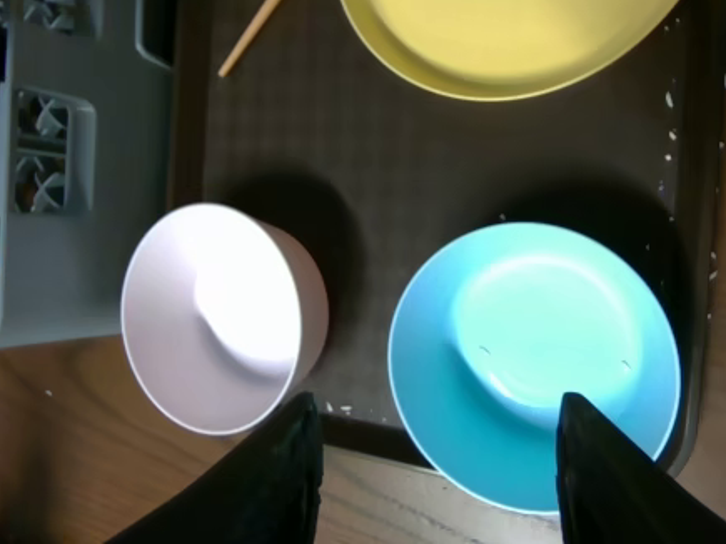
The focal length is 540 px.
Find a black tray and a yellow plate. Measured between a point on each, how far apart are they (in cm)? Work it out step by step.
Black tray: pixel (376, 166), depth: about 29.5 cm
Yellow plate: pixel (494, 20), depth: about 27.0 cm
Difference in the image plane: about 9.3 cm
Depth difference = 29.5 - 27.0 = 2.5 cm
Distance = sqrt(difference in the image plane^2 + depth difference^2) = sqrt(9.3^2 + 2.5^2) = 9.6 cm
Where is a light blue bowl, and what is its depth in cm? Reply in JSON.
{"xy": [531, 321], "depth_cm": 26.3}
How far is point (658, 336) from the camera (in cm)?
21.9
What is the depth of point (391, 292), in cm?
29.3
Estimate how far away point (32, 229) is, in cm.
27.1
